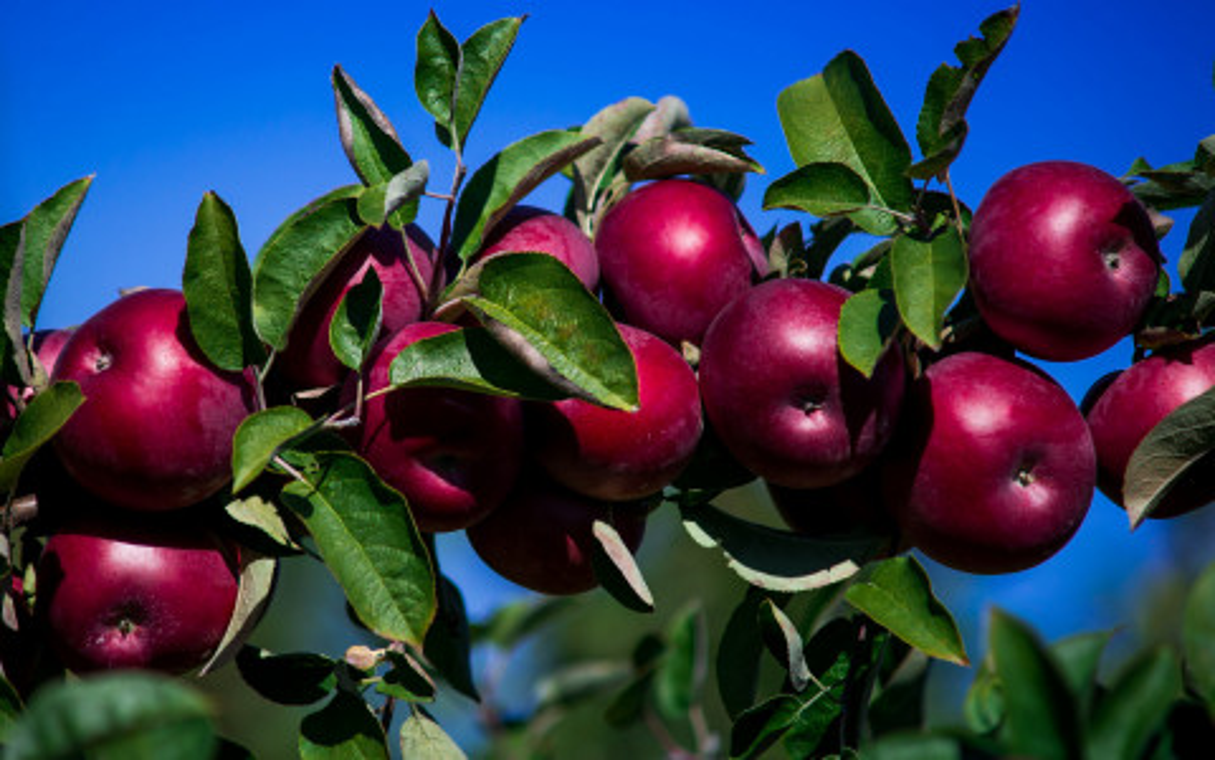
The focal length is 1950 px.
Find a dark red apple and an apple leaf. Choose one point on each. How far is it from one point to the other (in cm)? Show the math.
Dark red apple: pixel (148, 406), depth ≈ 65.3 cm
Apple leaf: pixel (775, 551), depth ≈ 71.7 cm
Offset in the image plane ≈ 22.3 cm
Depth offset = 71.7 − 65.3 = 6.4 cm
Straight-line distance = √(offset in the image plane² + depth offset²) = √(22.3² + 6.4²) = 23.2 cm
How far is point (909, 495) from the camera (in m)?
0.70
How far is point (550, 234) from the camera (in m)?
0.72
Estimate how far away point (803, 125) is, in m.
0.74
